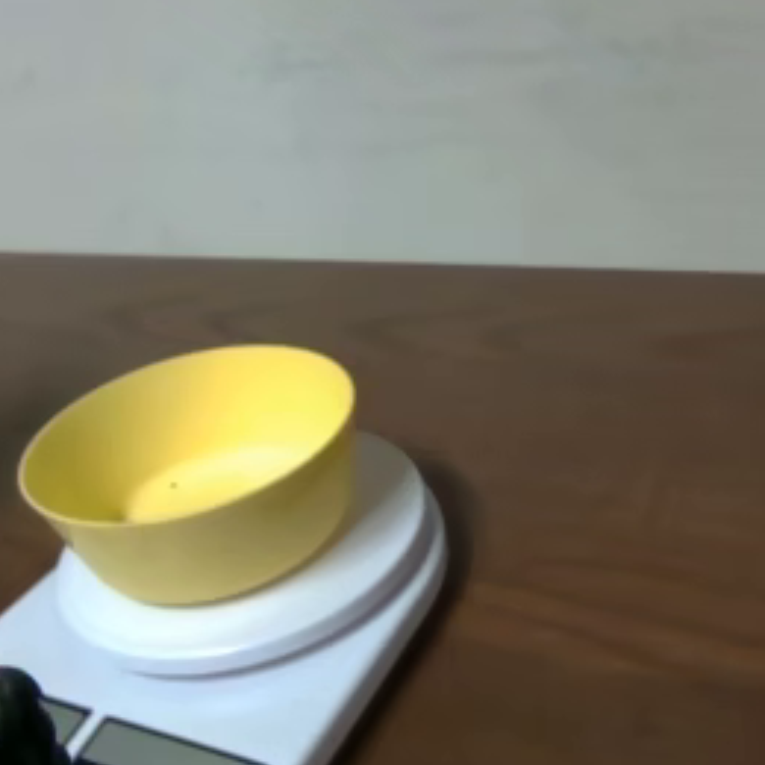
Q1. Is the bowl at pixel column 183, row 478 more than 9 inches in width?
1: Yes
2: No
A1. 2

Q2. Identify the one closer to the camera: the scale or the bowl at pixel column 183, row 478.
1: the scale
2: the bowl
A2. 1

